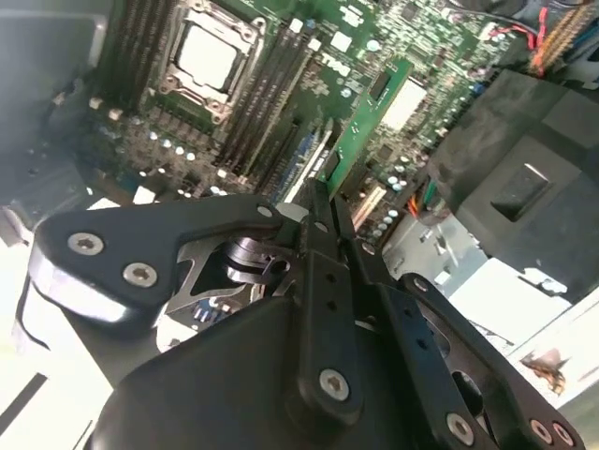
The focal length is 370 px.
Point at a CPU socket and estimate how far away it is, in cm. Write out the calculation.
Pixel: (215, 53)
Edges: (174, 42), (251, 76)
Span in the image = sqrt((251 - 174)^2 + (76 - 42)^2) = 84 px
True span ≈ 7.3 cm
Depth = focal length * true span / span in the image = 370 * 7.3 / 84 = 32.2 cm
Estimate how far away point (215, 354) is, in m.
0.069
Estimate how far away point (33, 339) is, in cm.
8.0
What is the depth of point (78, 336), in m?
0.068
